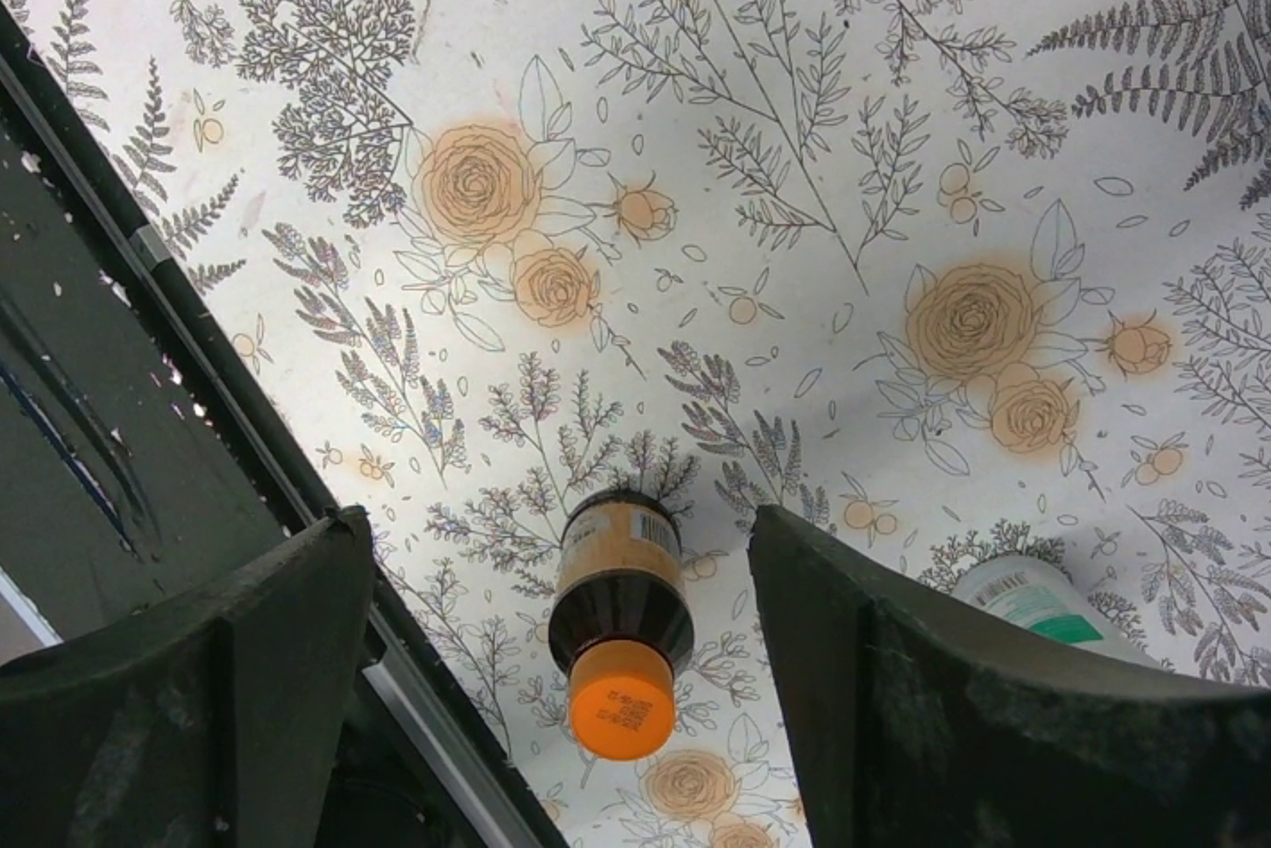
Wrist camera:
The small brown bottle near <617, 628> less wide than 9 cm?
Yes
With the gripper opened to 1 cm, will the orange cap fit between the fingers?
No
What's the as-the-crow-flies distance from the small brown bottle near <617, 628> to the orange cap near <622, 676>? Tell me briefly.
roughly 1.8 cm
